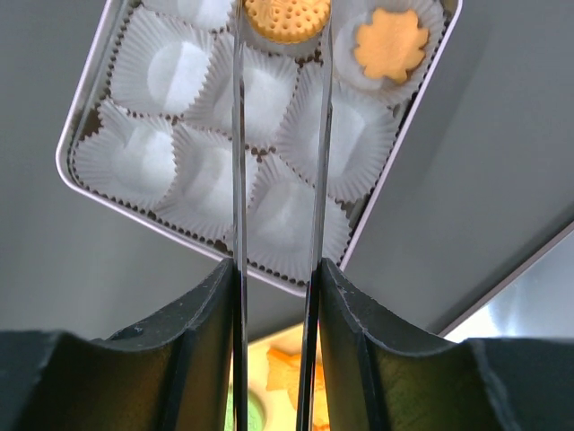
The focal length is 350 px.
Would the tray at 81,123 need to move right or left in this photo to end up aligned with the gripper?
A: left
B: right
B
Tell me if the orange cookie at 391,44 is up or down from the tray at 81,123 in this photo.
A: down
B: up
B
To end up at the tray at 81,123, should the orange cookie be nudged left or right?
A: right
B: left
B
